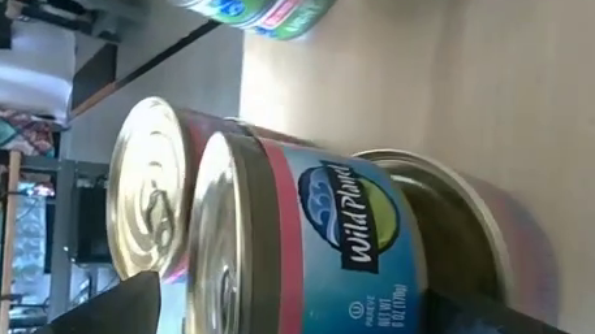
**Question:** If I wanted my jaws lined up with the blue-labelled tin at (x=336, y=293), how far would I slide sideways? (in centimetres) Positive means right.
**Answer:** 0.9

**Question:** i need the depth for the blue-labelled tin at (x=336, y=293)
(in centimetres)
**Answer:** 8.9

